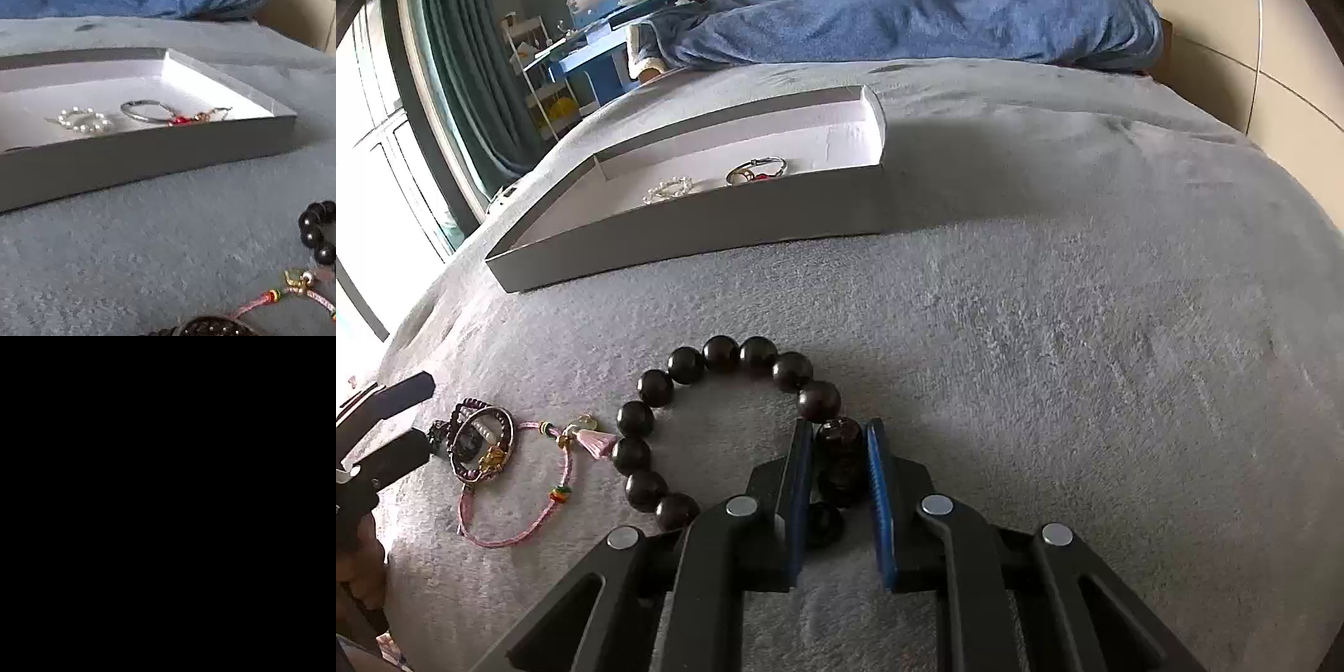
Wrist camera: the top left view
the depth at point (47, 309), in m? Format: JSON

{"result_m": 0.150}

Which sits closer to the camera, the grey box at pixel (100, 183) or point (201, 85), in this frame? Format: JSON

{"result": "grey box at pixel (100, 183)"}

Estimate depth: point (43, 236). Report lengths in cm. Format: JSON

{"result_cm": 18.9}

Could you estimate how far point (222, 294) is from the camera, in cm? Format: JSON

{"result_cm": 17.7}

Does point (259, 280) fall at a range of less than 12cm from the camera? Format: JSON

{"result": false}

